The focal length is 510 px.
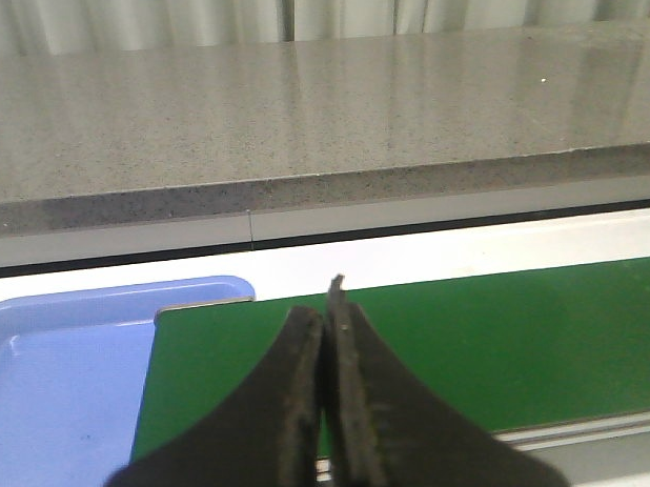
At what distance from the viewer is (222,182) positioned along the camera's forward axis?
1.817 feet

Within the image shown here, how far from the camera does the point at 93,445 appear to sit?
405 millimetres

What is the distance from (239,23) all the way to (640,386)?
0.992m

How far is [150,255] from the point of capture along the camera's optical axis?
604 millimetres

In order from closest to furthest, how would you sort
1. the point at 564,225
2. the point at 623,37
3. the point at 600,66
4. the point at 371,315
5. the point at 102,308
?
the point at 371,315
the point at 102,308
the point at 564,225
the point at 600,66
the point at 623,37

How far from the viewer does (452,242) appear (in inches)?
24.01

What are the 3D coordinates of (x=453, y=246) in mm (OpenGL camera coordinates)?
(150, -4, -604)

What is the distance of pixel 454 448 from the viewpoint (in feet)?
0.220

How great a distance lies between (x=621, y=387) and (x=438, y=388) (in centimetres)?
12.0

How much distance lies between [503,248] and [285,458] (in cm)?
57.0

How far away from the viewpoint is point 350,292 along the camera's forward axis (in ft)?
1.452

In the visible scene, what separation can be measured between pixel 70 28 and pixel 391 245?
843 millimetres

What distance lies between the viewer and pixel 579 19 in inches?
44.91

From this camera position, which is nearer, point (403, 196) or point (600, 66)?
point (403, 196)

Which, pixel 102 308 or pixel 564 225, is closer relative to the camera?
pixel 102 308

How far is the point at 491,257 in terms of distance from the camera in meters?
0.584

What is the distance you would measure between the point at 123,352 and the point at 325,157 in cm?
29.6

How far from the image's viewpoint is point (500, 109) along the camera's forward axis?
2.278 ft

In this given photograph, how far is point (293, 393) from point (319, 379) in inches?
1.01

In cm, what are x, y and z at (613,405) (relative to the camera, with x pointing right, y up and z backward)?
(18.6, -10.4, -34.0)

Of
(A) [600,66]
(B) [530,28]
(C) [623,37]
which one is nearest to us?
(A) [600,66]

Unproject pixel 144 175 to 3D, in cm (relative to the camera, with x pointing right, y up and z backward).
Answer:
(-20.1, 7.6, -57.3)

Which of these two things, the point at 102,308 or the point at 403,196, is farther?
the point at 403,196
